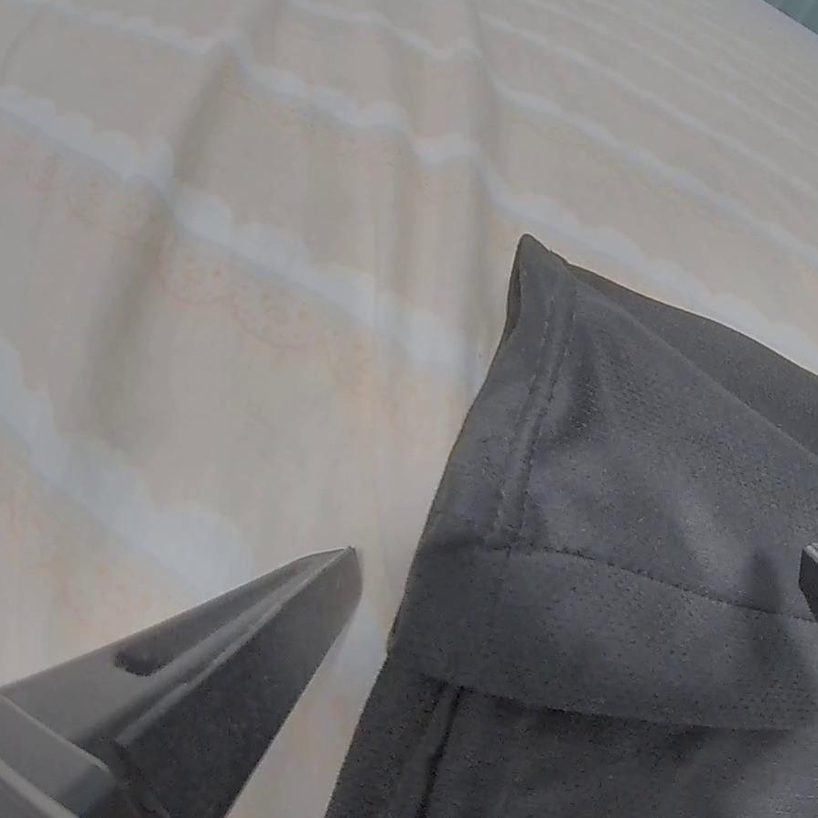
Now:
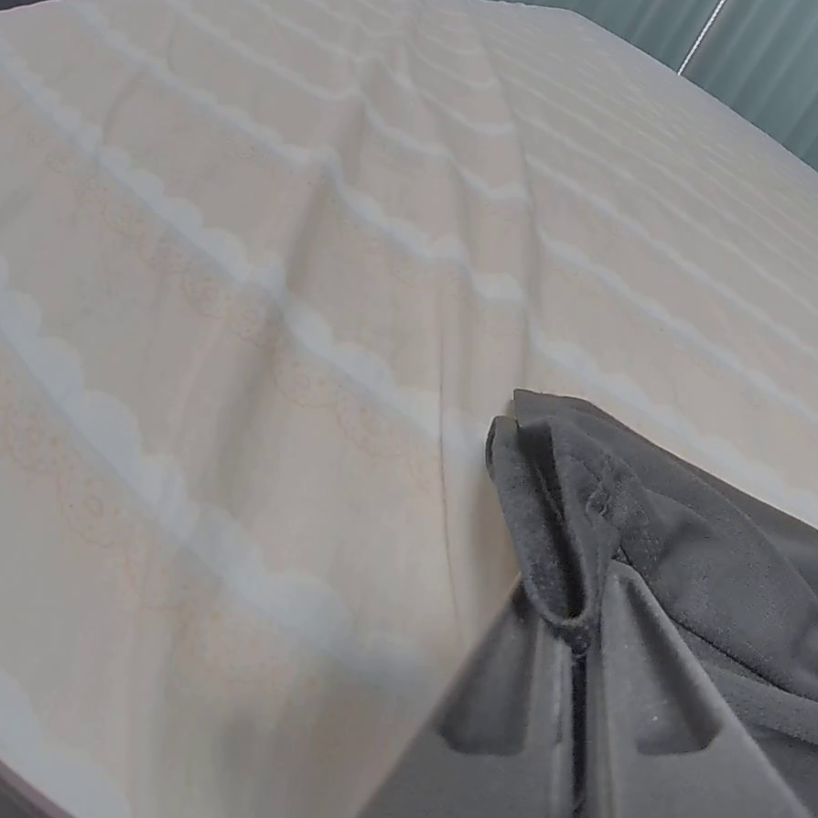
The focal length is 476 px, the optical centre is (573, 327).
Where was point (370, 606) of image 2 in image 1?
[277, 542]
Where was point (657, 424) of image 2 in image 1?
[655, 283]
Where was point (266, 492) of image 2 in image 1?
[149, 412]
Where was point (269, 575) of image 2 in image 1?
[151, 515]
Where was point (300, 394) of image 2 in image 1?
[193, 290]
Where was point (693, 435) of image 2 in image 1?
[701, 295]
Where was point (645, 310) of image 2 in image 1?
[630, 159]
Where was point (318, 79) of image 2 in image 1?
out of view
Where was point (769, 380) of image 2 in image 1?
[786, 232]
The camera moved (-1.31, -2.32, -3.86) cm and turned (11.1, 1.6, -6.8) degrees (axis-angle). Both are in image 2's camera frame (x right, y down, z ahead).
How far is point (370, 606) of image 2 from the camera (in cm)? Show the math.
Same point in image 1: (277, 542)
Lens distortion: too large to triangulate
Estimated depth ≈ 10.9 cm
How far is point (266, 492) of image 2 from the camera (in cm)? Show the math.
Same point in image 1: (149, 412)
Lens distortion: too large to triangulate
Estimated depth ≈ 11.5 cm
